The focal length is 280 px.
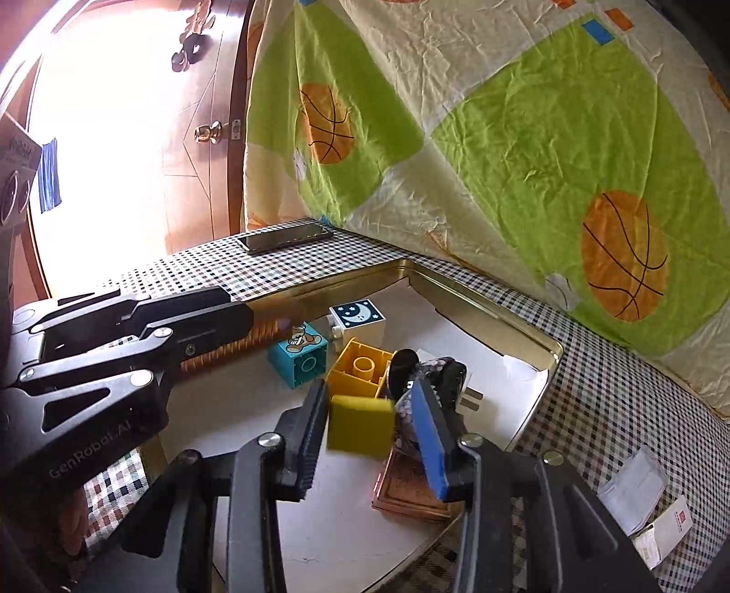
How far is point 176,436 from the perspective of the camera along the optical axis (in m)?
0.136

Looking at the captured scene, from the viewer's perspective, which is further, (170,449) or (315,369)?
(315,369)

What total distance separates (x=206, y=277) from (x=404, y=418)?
0.310 metres

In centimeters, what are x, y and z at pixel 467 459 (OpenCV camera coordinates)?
(2.9, 4.2, 6.9)

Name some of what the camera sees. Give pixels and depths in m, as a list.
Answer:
- moon block (360, 315): 0.224 m
- yellow brick (360, 424): 0.104 m
- teal bear block (300, 356): 0.181 m

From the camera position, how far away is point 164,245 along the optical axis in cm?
105.1

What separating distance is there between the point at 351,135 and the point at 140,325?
1.429 ft

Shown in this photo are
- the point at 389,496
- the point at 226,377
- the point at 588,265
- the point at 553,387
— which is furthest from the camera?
the point at 588,265

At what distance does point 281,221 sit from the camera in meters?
0.613

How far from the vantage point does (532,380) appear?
0.215 meters

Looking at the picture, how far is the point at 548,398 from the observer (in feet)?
0.698

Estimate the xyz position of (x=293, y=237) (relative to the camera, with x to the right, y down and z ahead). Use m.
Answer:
(-0.124, -0.126, 0.441)

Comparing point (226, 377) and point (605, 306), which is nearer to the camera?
point (226, 377)

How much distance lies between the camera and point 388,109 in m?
0.351

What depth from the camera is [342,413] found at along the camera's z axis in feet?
0.339

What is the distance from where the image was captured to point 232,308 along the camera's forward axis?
115mm

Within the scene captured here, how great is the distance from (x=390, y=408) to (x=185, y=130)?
1009mm

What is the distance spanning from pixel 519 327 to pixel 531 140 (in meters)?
0.235
